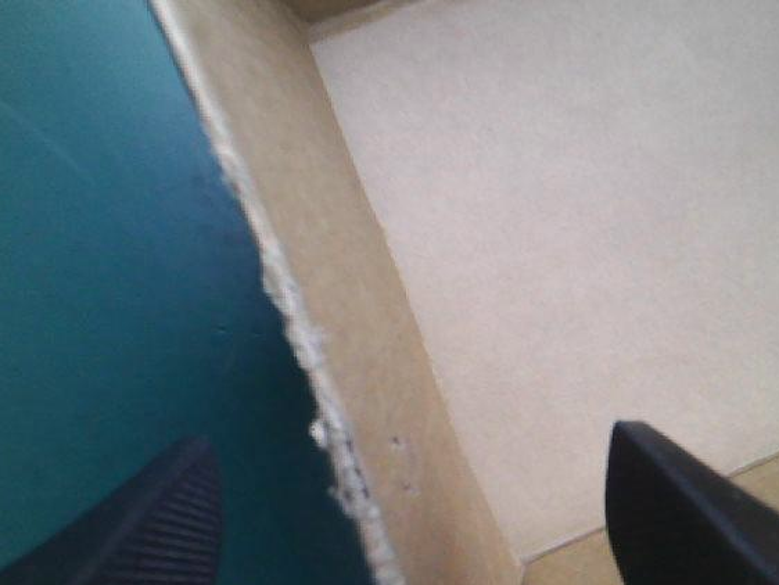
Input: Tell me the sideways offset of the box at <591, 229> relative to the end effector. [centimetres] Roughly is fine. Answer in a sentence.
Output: The left-right offset of the box at <591, 229> with respect to the end effector is 6 centimetres to the right.
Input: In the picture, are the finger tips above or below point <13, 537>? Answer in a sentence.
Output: The finger tips appear above point <13, 537> in the picture.
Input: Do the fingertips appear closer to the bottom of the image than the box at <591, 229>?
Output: Yes.
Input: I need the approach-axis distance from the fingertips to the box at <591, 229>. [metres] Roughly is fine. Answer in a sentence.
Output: The fingertips would come level with the box at <591, 229> after a forward move of 0.11 metres.
